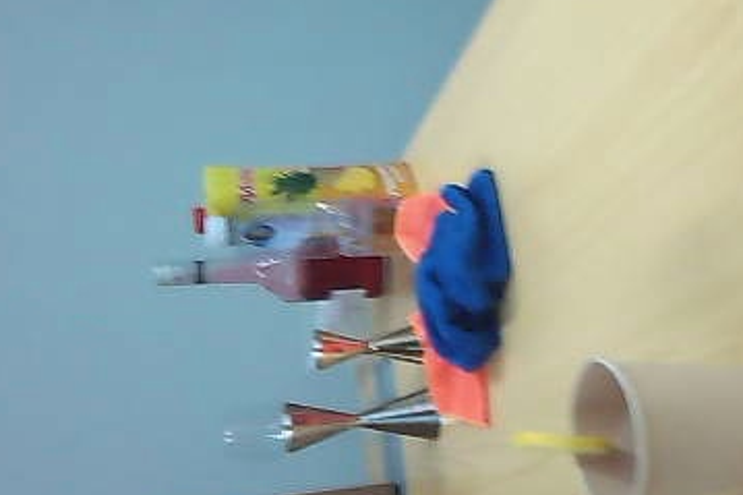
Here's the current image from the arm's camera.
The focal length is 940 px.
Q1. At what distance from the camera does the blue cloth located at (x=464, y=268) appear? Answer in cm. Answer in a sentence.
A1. I'd say 78.8 cm.

